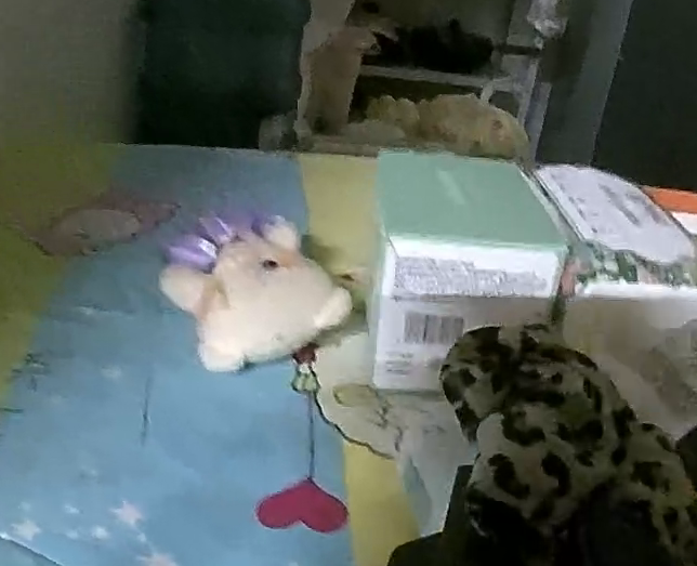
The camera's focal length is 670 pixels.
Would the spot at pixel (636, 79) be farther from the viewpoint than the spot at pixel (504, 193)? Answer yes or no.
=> yes
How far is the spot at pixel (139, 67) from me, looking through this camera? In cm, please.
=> 97.7 centimeters
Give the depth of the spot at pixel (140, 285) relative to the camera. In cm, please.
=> 30.8 centimeters
